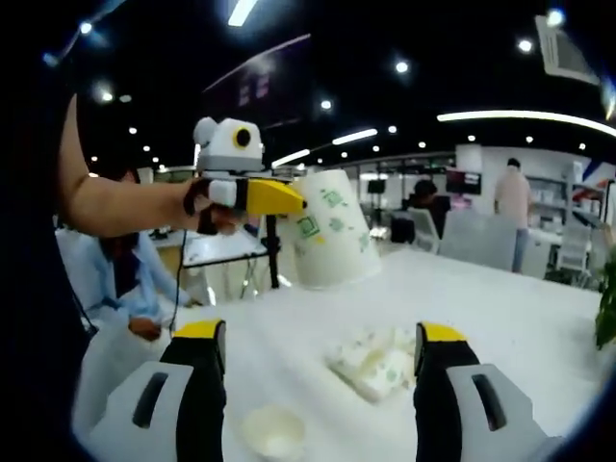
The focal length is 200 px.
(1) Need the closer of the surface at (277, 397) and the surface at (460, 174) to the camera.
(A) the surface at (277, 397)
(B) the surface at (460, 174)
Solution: A
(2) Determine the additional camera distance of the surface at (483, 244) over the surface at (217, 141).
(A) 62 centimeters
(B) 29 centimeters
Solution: A
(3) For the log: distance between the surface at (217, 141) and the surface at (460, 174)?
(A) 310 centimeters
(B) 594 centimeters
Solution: A
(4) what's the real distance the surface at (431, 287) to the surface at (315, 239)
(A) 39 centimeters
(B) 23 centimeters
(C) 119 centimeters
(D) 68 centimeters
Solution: D
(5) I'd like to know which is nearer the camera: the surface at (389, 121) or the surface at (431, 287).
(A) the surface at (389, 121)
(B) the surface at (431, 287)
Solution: B
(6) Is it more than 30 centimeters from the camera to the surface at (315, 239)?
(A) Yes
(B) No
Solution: B
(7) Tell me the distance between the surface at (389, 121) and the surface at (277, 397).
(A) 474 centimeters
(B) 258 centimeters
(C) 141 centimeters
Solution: A
